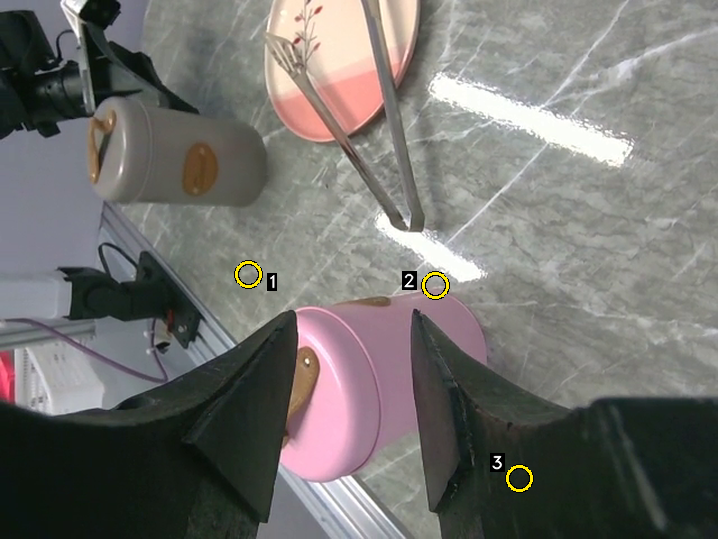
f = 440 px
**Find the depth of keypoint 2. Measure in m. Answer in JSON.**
{"result_m": 0.393}

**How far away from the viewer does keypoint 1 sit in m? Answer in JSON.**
{"result_m": 0.573}

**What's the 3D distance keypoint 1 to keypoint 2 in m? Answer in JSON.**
{"result_m": 0.281}

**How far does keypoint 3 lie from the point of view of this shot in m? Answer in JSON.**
{"result_m": 0.050}

